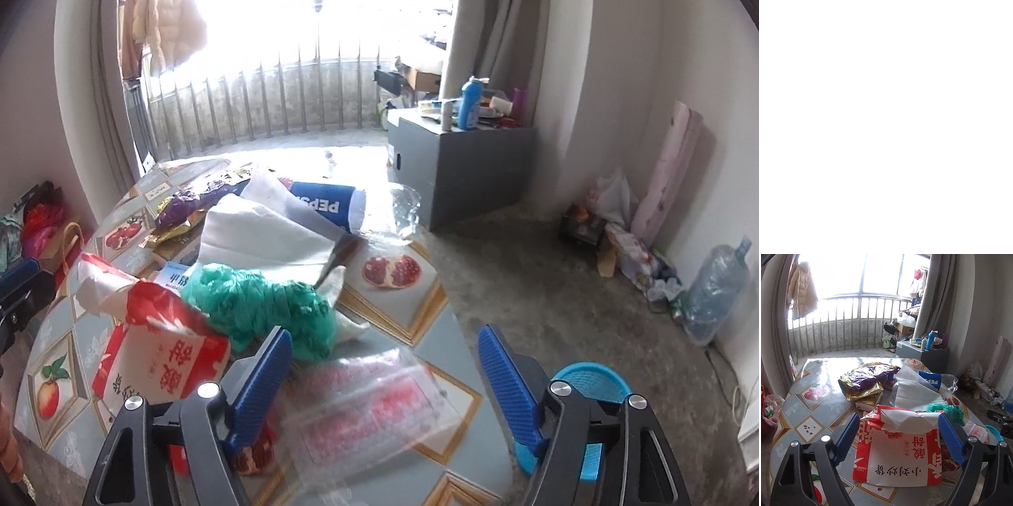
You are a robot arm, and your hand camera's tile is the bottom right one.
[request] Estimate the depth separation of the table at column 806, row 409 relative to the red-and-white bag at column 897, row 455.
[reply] 0.098 metres
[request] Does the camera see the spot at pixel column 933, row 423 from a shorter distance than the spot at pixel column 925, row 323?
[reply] yes
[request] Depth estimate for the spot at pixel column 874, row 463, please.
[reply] 0.182 metres
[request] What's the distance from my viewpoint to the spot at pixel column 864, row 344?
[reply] 2.308 metres
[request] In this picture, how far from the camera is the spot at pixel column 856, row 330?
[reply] 2.104 metres
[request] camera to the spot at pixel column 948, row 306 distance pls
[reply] 1.197 metres
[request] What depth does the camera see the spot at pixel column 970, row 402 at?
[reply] 1.044 metres
